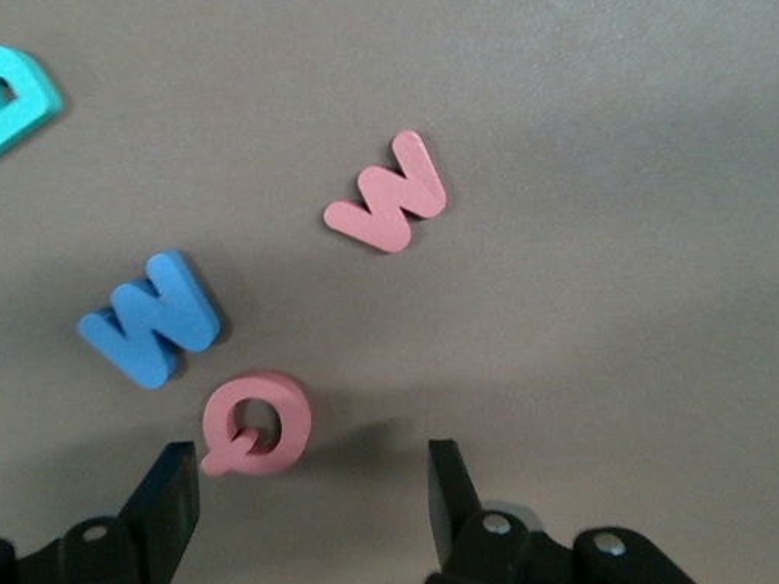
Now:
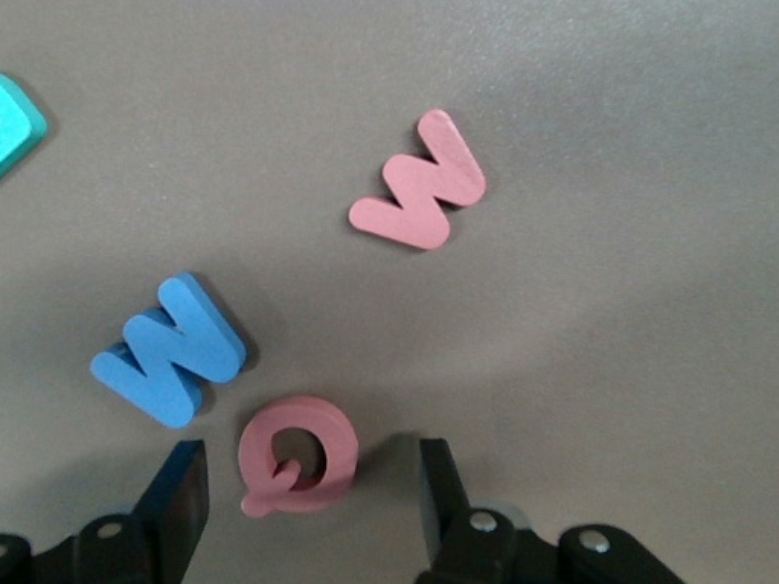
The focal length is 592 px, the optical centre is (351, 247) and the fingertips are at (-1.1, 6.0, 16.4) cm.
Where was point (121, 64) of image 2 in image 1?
[133, 57]
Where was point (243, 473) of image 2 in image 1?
[205, 436]
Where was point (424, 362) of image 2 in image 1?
[378, 351]
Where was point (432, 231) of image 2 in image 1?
[395, 236]
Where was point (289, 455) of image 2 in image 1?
[248, 423]
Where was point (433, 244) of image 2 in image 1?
[396, 248]
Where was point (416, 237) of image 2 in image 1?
[381, 240]
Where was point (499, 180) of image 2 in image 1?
[459, 198]
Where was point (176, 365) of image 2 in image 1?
[155, 332]
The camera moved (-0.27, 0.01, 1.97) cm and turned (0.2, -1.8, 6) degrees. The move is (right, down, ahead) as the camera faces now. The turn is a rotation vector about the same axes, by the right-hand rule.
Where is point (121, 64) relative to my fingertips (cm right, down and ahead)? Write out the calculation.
In image 1: (133, 57)
Lens distortion: small
With the camera's turn undone = (133, 57) rotated by (-0.2, 1.8, -6) degrees = (136, 84)
Shift in y = 84 − 64 = 20 px
Pixels from centre = 84 − 247 = -163 px
Depth = (focal length × move down − pixels from centre × move ahead) / shift = (592 × 0.01 − (-163) × 1.97) / 20 = (5.92 − (-321.11)) / 20 = 327.03 / 20 = 16.4 cm
Right of the camera = (x − centre x) × depth / focal length = (121 − 351) × 16.4 / 592 = -6.4 cm
Down from the camera = (y − centre y) × depth / focal length = (64 − 247) × 16.4 / 592 = -5.1 cm
Offset = (right, down, depth) − fingertips = (-6.4, -5.1, 16.4) − (-1.1, 6.0, 16.4) = (-5.3, -11.1, 0.0) cm
Would closing now pinch that exact spot? no
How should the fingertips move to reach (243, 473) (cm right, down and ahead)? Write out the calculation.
In image 1: (205, 436)
Lens distortion: small
With the camera's turn undone = (205, 436) rotated by (-0.2, 1.8, -6) degrees = (245, 450)
Shift in y = 450 − 473 = -23 px
Pixels from centre = 450 − 247 = 203 px
Depth = (focal length × move down − pixels from centre × move ahead) / shift = (592 × 0.01 − 203 × 1.97) / (-23) = (5.92 − 399.91) / (-23) = -393.99 / (-23) = 17.1 cm
Right of the camera = (x − centre x) × depth / focal length = (243 − 351) × 17.1 / 592 = -3.1 cm
Down from the camera = (y − centre y) × depth / focal length = (473 − 247) × 17.1 / 592 = 6.5 cm
Offset = (right, down, depth) − fingertips = (-3.1, 6.5, 17.1) − (-1.1, 6.0, 16.4) = (-2.0, 0.5, 0.7) cm
Would closing now pinch that exact spot? maybe
